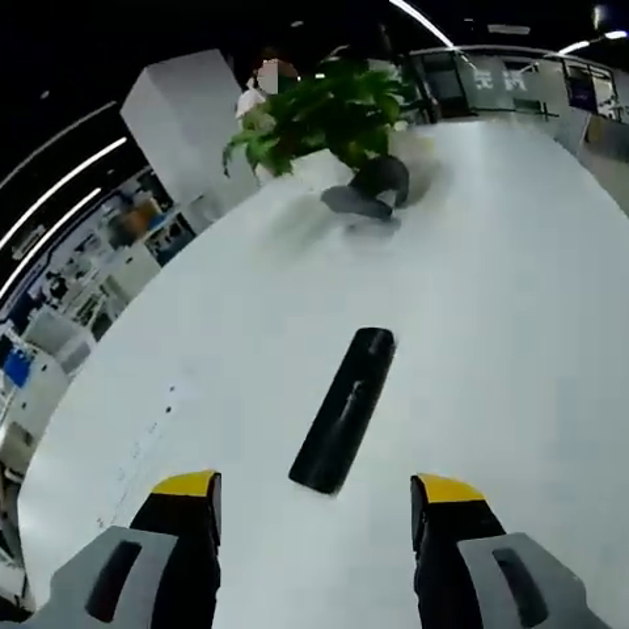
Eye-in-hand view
> Cutting a strip off one side of this photo to lose the white pillar but keep the long black remote control, which side should I cut, left or right?
left
> If I tell someone standing where the camera is to look right of the long black remote control to find the white pillar, is that correct advice?
no
> If a lamp at the camera lit two equally pale objects, which would get less light, the white pillar or the long black remote control?
the white pillar
> A curtain is lowered over the photo from its top edge. Which of the white pillar or the long black remote control gets covered first?
the white pillar
> Treating the picture as a map oriented with south at the top, which is further south: the white pillar or the long black remote control?
the white pillar
> Moving the white pillar and the long black remote control only sideways so that one eclipses the other as seen from the camera, which does the eclipsing, the white pillar or the long black remote control?
the long black remote control
